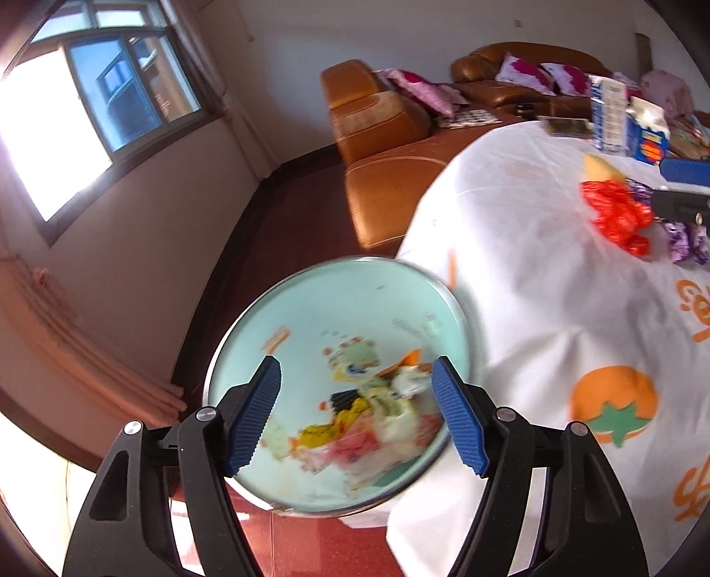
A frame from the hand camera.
the depth at the brown leather sofa near (386, 133), in centimetres? Number only. Answer: 101.9
Estimate the real-world distance between the pale green bin near (346, 311) and the brown leather sofa near (386, 133). Give it in centimetres. Number only. Answer: 99.9
Estimate the true distance between the point at (131, 378) and the point at (534, 181). Give it in centimetres. Number only. Answer: 107.4
For this image, determine the depth of the pale green bin near (346, 311). Give it in centimetres. Number only. Answer: 31.0
Calculate the distance from the point at (159, 280) to the point at (205, 166). Give it in centimetres. Number only. Answer: 94.0
What's the range from the camera to the point at (335, 212), in centimetres? Number only. Answer: 165.1
